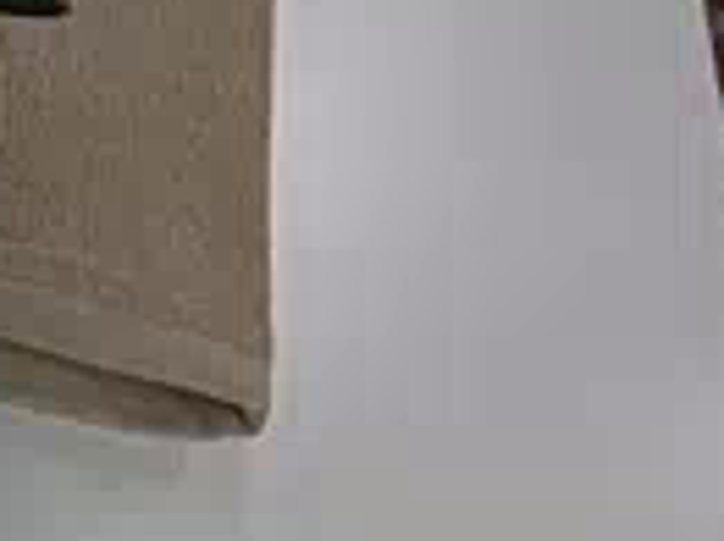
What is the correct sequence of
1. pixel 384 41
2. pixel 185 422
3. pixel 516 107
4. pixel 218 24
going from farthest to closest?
pixel 516 107, pixel 384 41, pixel 218 24, pixel 185 422

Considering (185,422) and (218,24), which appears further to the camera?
(218,24)

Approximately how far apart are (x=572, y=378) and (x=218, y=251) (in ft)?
0.661

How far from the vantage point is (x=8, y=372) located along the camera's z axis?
32.0cm

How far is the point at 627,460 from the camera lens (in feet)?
1.705

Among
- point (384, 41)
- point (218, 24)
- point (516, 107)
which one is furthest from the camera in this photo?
point (516, 107)

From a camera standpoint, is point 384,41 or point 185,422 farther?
point 384,41

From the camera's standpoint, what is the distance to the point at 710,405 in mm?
595

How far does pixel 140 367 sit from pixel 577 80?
0.348 meters

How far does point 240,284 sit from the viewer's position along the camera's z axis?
1.213 feet

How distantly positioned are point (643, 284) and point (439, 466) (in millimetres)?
202

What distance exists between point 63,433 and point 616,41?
1.403 ft

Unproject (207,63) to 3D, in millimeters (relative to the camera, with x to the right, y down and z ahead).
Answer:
(-47, -66, 395)

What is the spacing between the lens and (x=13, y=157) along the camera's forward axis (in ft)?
1.077

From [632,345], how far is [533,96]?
0.127m

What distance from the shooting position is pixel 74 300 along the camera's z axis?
0.323 m

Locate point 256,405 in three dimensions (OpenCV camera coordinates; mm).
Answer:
(-28, 38, 347)

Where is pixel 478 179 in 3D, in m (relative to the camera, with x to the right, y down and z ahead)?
(0.051, -0.039, 0.509)

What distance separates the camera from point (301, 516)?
375 mm

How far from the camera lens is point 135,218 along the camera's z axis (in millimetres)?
350

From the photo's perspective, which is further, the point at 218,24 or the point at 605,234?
the point at 605,234

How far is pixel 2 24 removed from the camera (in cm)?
34.2

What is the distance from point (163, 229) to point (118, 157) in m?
0.024
